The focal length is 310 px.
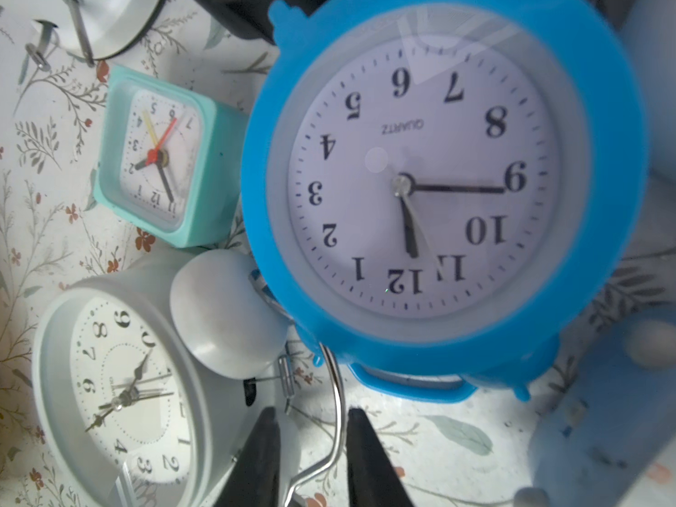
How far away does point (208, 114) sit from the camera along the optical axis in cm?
11.6

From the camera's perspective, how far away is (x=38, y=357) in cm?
13.1

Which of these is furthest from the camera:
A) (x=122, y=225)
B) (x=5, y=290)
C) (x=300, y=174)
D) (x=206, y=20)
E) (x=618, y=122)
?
(x=5, y=290)

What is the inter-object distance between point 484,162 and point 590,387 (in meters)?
0.073

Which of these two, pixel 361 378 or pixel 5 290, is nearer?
pixel 361 378

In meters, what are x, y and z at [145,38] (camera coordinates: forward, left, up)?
(0.155, 0.103, 0.108)

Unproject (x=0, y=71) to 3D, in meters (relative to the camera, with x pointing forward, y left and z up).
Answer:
(0.199, 0.243, 0.122)

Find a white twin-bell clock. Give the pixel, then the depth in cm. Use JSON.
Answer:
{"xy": [125, 401], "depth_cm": 13.0}

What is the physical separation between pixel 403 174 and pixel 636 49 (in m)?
0.060

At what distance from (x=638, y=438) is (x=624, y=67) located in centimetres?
7.7

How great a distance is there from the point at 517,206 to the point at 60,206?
0.859 ft

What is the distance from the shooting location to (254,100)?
14.0cm

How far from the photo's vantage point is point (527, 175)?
0.080 metres

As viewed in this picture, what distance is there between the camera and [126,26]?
0.146m

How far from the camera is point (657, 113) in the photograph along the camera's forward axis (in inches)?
3.17

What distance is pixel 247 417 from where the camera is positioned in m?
0.135

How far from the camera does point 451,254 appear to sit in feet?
0.288

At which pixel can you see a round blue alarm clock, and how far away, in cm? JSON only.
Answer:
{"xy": [424, 175], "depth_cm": 8.7}

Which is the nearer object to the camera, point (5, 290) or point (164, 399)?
point (164, 399)
